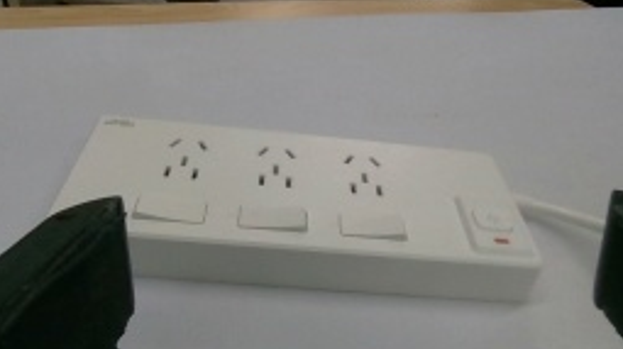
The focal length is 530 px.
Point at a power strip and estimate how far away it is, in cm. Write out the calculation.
Location: (267, 208)
Endpoints: (62, 189), (528, 235)
Span in the image = sqrt((528 - 62)^2 + (235 - 189)^2) = 468 px
True span ≈ 21.1 cm
Distance from the camera = focal length * true span / span in the image = 530 * 21.1 / 468 = 23.9 cm
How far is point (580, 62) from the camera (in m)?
0.49
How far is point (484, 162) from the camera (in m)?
0.29
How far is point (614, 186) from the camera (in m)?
0.33
